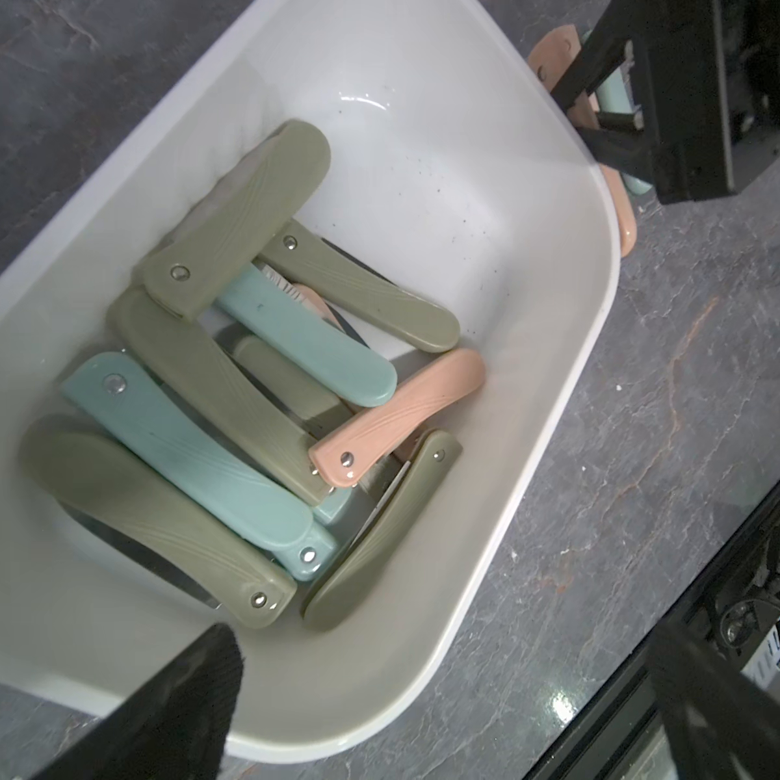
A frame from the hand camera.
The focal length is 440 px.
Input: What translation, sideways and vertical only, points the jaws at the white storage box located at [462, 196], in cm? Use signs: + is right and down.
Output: [1.1, -7.2]
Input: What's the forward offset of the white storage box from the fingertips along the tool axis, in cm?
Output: 18.6
